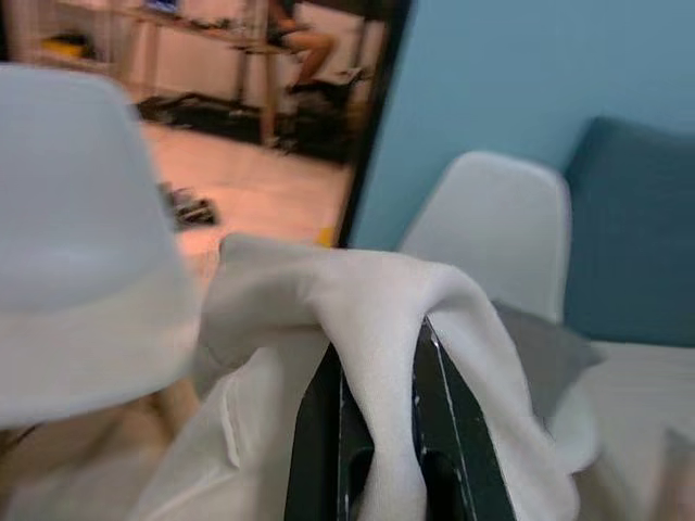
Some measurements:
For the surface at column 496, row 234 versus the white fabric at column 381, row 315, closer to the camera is the white fabric at column 381, row 315.
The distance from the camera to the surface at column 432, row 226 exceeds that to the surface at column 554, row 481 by 74 centimetres.
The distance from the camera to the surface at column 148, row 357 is 76 centimetres.
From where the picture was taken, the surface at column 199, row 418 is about 12 centimetres away.
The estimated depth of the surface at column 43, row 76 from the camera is 79 centimetres.
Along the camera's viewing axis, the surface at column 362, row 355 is 8 centimetres out.
